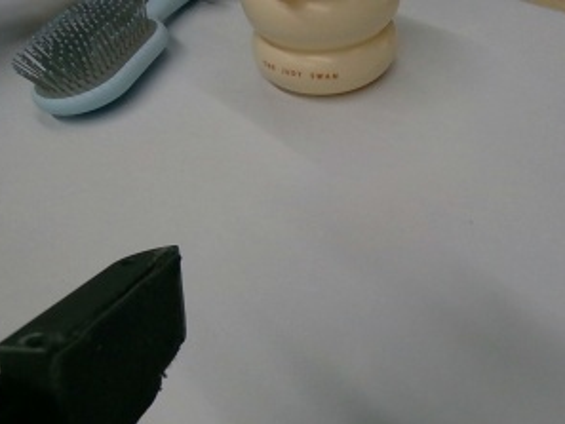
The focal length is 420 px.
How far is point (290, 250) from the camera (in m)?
0.206
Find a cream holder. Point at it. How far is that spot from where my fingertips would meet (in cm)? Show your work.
Where the fingertips would meet: at (376, 252), depth ≈ 11.2 cm
Cream holder: at (326, 40), depth ≈ 24.6 cm
Ahead = object depth - fingertip depth = 24.6 - 11.2 = 13.4 cm
Right of the fingertips ≈ -1.9 cm
Down from the fingertips ≈ -11.8 cm
Total distance = sqrt(ahead^2 + right^2 + down^2) = sqrt(13.4^2 + (-1.9)^2 + (-11.8)^2) = 18.0 cm
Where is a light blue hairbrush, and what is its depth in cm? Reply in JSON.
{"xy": [84, 57], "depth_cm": 28.5}
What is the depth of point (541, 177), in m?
0.228
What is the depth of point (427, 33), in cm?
33.2
